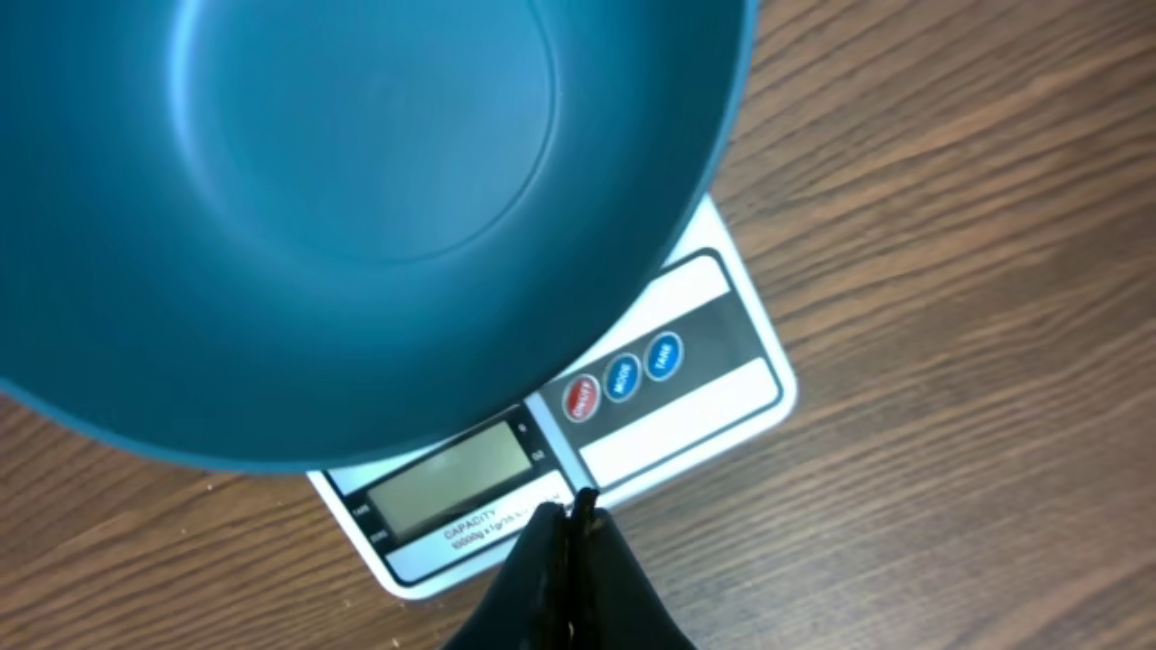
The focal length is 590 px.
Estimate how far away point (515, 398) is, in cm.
9.9
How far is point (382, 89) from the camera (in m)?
0.160
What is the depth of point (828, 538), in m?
0.205
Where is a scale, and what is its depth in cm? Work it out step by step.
Location: (680, 387)
Endpoints: (370, 568), (759, 299)
Apparent size = √((759 - 370)² + (568 - 299)²) = 473 px
Real size ≈ 15.3 cm
Depth = focal length × real size / apparent size = 590 × 15.3 / 473 = 19.1 cm
